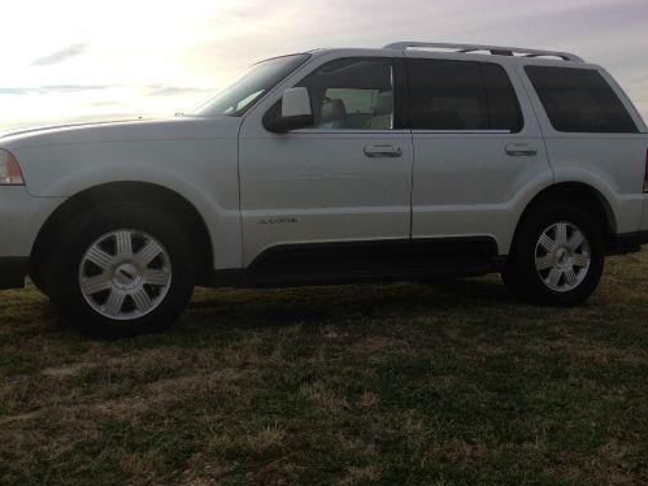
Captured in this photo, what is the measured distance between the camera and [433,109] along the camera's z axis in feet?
17.4

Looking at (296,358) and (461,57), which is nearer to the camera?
(296,358)

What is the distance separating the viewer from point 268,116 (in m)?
4.75

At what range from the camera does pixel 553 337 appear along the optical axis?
15.4 feet

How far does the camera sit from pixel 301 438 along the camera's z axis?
2.92 metres

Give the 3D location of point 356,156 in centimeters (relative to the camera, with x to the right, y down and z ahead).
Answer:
(21, -57, 495)

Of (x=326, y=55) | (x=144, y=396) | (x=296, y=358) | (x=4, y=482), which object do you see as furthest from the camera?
(x=326, y=55)

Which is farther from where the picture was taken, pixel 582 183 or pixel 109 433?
pixel 582 183

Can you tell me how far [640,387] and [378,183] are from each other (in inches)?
82.7

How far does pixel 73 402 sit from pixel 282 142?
84.5 inches

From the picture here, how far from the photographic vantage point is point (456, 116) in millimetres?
5365

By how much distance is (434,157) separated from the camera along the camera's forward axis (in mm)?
5178

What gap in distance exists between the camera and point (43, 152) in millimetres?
4344

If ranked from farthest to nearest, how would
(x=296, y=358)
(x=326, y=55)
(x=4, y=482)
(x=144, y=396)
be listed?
(x=326, y=55)
(x=296, y=358)
(x=144, y=396)
(x=4, y=482)

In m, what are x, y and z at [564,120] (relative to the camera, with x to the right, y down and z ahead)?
(1.84, -0.94, 5.71)

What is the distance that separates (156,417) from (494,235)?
3076 mm

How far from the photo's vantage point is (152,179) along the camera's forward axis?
447 cm

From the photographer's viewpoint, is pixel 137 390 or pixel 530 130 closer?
pixel 137 390

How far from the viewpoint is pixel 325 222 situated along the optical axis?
488cm

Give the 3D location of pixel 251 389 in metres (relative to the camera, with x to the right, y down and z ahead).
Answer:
(-0.34, 0.68, 3.50)

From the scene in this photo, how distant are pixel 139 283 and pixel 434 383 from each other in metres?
1.92

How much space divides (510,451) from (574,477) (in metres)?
0.27

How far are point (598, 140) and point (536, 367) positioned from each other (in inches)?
98.4
